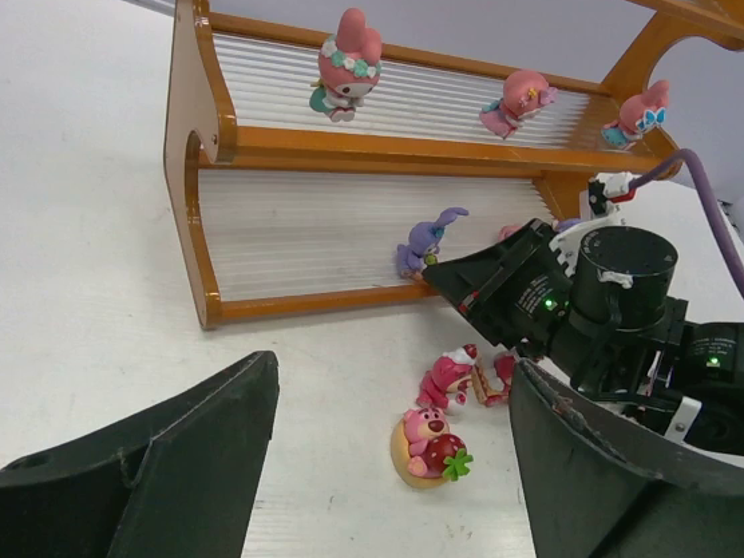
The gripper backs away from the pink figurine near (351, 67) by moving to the right.
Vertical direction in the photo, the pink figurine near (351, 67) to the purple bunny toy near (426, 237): down.
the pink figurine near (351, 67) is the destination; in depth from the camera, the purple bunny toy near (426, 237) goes closer
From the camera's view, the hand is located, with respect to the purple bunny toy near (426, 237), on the left.
